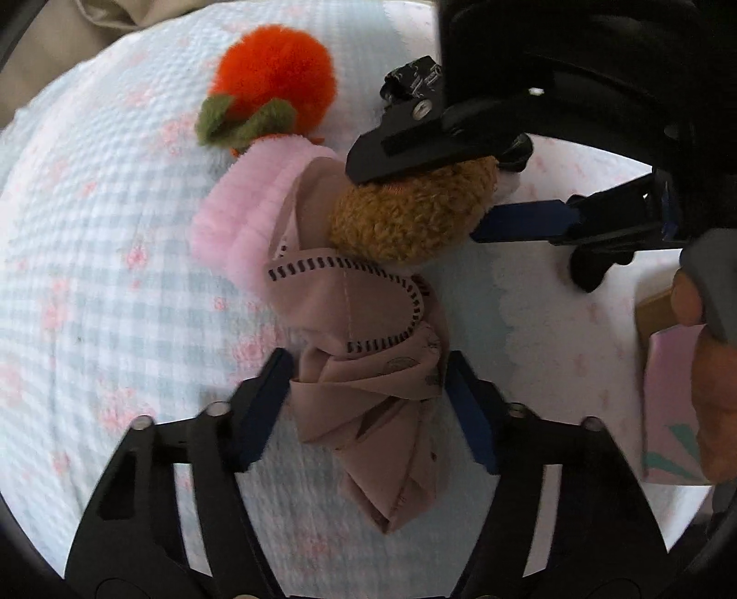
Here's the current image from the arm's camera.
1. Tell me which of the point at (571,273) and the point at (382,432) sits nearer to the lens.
point at (382,432)
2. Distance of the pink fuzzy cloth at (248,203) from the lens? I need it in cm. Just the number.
10.6
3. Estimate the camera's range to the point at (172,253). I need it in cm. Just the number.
11.2
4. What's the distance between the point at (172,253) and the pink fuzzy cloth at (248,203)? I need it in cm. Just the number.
4.9
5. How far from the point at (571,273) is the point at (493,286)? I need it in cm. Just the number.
7.2
